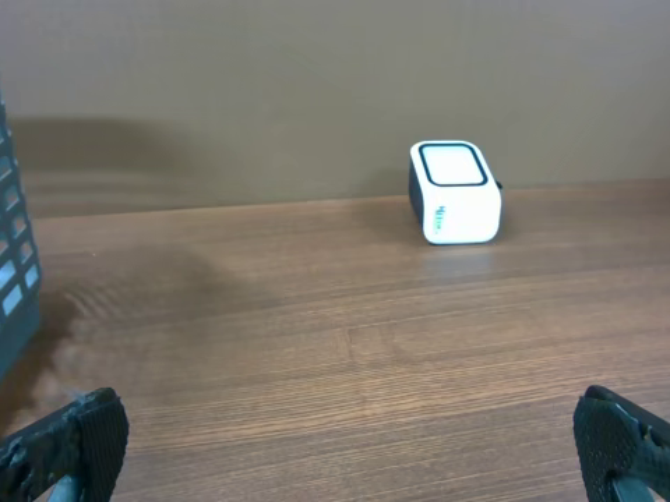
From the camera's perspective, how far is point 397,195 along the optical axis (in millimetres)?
643

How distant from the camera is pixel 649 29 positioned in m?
0.581

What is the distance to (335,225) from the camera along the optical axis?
0.564 m

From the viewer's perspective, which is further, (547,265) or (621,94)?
(621,94)

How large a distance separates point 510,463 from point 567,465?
0.116ft

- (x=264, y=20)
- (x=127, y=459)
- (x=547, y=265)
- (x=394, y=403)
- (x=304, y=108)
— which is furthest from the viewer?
(x=304, y=108)

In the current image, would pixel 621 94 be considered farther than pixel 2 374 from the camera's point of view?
Yes

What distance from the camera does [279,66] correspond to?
545 mm

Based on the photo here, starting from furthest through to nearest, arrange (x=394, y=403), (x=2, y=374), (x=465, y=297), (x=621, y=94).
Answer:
(x=621, y=94)
(x=465, y=297)
(x=2, y=374)
(x=394, y=403)

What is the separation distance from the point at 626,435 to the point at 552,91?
637 millimetres

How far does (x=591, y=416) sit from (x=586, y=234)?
20.47 inches

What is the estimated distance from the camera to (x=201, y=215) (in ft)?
1.938

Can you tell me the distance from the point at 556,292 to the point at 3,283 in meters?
0.467

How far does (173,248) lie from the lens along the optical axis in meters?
0.514

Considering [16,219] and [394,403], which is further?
[16,219]

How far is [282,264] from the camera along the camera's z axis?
0.485 metres

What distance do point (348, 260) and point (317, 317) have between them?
10.5 cm

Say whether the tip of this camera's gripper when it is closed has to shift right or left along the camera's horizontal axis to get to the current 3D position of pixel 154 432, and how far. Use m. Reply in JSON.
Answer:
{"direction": "left", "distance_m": 0.121}

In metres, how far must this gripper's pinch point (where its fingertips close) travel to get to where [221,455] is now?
0.224

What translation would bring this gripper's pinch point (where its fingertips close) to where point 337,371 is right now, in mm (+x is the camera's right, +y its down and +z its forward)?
(-1, 58, 250)

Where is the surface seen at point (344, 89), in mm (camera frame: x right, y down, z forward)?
(12, -203, 569)

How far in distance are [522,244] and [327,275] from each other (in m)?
0.234

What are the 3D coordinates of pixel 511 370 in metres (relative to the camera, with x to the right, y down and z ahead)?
(0.137, 0.092, 0.344)

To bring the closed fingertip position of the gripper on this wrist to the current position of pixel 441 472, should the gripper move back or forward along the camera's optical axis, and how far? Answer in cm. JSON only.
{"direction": "forward", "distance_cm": 17.5}

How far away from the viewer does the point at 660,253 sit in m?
0.498

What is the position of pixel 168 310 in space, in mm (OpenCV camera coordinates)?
(-151, 54, 416)

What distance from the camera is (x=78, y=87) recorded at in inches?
20.71
